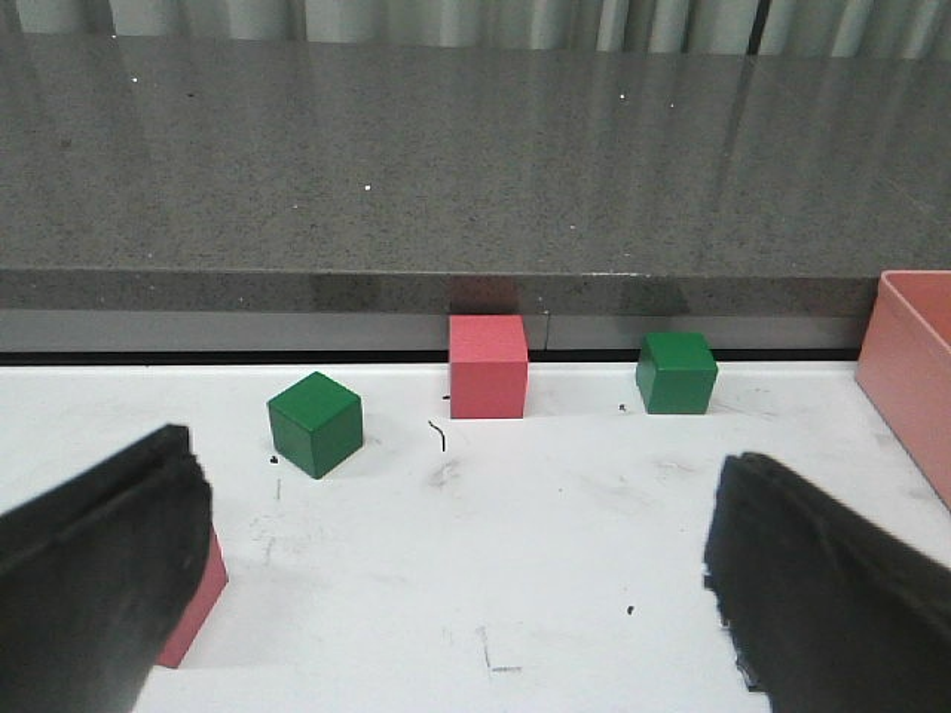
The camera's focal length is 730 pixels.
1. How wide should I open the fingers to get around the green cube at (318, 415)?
0.070 meters
